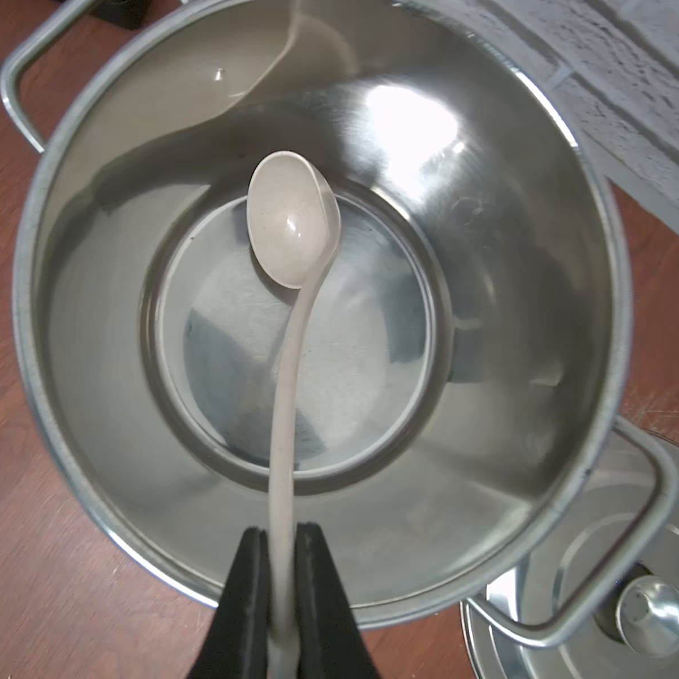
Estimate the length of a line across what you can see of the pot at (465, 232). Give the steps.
Actual size ≈ 25.8 cm
Edge pixels: (13, 313), (630, 313)
Apparent size = 630 - 13 = 617 px
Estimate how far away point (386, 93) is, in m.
0.222
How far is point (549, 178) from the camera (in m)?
0.187
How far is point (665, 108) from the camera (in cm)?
31.8
